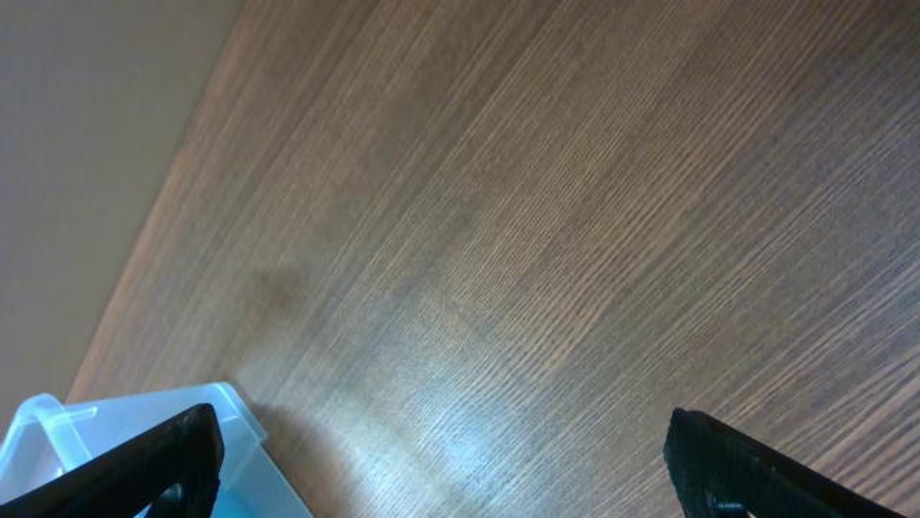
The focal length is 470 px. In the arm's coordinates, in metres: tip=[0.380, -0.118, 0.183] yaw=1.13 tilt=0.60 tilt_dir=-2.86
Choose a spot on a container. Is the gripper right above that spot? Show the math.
Container: pixel (62, 433)
Spot straight below the gripper: (596, 321)
Error right in the picture: about -0.299 m
Error up in the picture: about -0.075 m
Picture right, in the arm's axes = (cos(yaw), sin(yaw)) = (cos(1.13), sin(1.13)) = (0.427, 0.904)
Picture up, in the arm's axes = (-sin(yaw), cos(yaw)) = (-0.904, 0.427)
Move = error right * picture right + error up * picture up = -0.299 * (0.427, 0.904) + (-0.075) * (-0.904, 0.427) = (-0.060, -0.302) m
Goal = tip + move = (0.380, -0.118) + (-0.060, -0.302) = (0.320, -0.420) m
Distance to move = sqrt((-0.060)^2 + (-0.302)^2) = 0.308 m
Lined up (within 0.02 m)? 0.308 >= 0.02, so no
